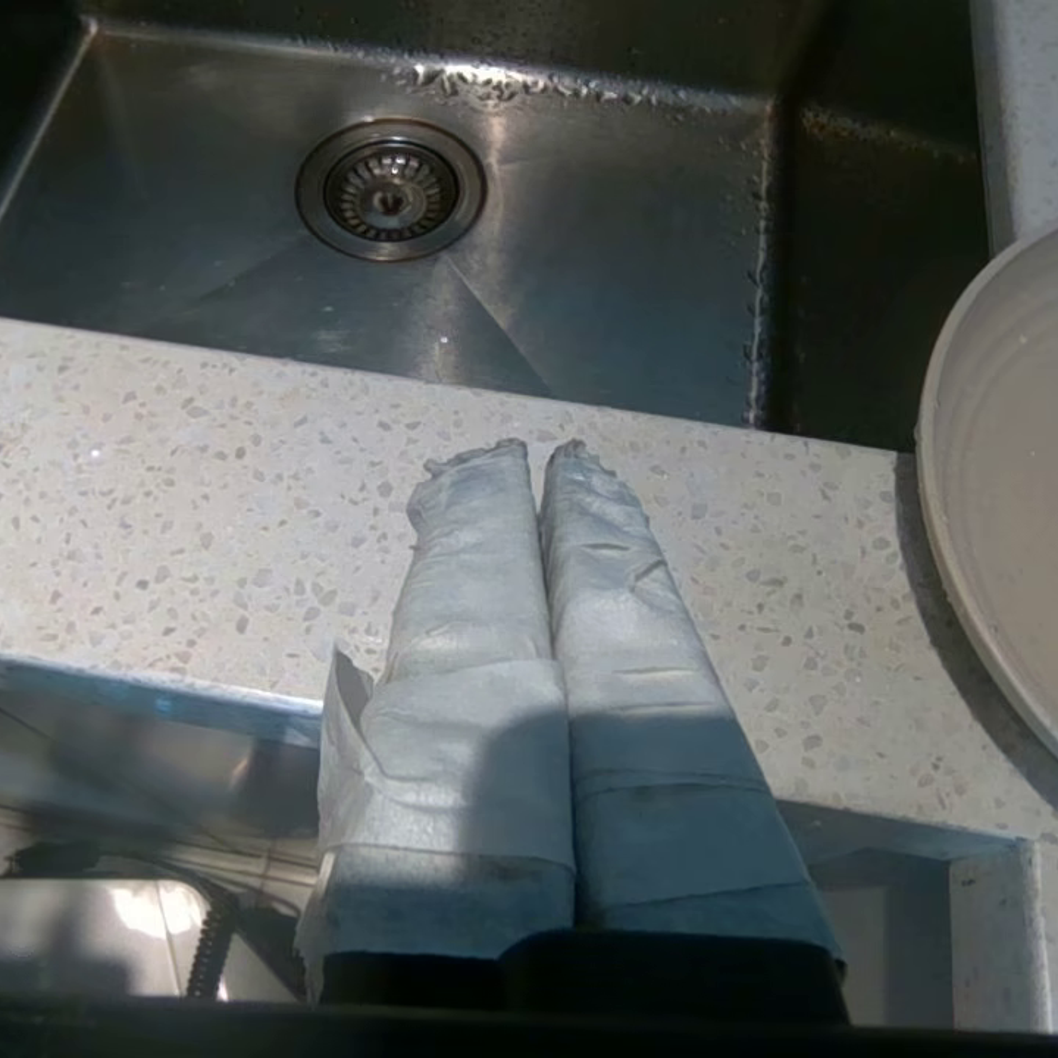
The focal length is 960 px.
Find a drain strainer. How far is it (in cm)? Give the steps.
Pixel: (393, 181)
Edges: (297, 191), (482, 191)
Span in the image = 482 − 297 = 185 px
Physical span ≈ 11.7 cm
Depth = focal length × physical span / span in the image = 960 × 11.7 / 185 = 60.7 cm
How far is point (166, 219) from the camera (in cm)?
59.4
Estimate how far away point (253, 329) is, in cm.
55.8
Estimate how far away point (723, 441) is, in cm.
26.4
